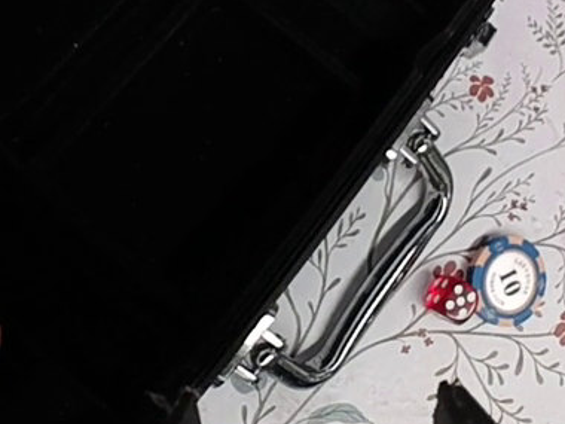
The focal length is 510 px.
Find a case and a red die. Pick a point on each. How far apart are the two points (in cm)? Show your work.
Case: at (188, 70), depth ~ 18.8 cm
Red die: at (451, 295), depth ~ 18.5 cm
Gap in the image plane ~ 13.2 cm
Depth gap = 18.8 - 18.5 = 0.3 cm
Total distance = sqrt(gap in the image plane**2 + depth gap**2) = sqrt(13.2**2 + 0.3**2) = 13.2 cm
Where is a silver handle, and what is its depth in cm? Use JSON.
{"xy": [307, 369], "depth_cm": 16.7}
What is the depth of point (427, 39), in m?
0.183
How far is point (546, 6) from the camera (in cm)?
24.4
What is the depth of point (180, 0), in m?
0.184
